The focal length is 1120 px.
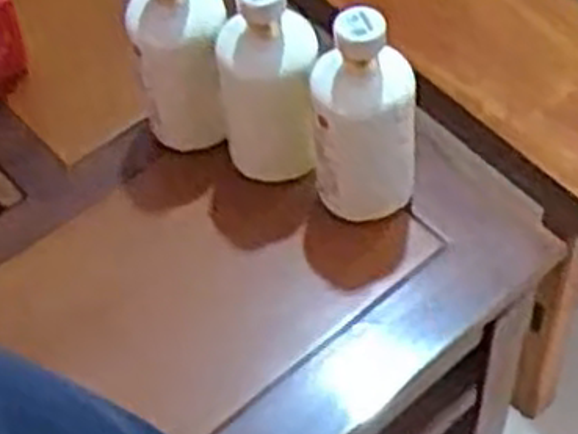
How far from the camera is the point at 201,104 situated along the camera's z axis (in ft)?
3.191

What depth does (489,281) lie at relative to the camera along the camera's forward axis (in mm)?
921

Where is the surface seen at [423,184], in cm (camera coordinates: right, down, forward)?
(11.8, -2.9, 97.6)

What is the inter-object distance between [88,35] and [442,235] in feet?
1.760

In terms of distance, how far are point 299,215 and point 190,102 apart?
0.451ft

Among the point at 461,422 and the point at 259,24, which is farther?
the point at 461,422

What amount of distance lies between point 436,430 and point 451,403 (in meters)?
0.028

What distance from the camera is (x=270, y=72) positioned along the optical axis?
34.50 inches

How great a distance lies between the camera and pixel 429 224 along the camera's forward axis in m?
0.956

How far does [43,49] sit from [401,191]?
0.566m

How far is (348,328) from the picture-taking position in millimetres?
908

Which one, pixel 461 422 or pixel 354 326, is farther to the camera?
pixel 461 422

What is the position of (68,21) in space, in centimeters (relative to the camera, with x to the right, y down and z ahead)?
(-25.0, -22.2, 128.5)

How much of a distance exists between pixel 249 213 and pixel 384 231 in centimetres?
11.8

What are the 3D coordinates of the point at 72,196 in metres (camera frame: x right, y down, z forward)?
(-0.194, -0.018, 1.022)

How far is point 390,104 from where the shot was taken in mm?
847

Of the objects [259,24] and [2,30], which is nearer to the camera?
[259,24]

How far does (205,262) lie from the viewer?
0.964 metres

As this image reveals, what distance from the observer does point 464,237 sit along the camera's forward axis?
37.42 inches

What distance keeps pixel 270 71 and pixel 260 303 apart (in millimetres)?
195

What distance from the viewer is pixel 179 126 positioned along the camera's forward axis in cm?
100.7
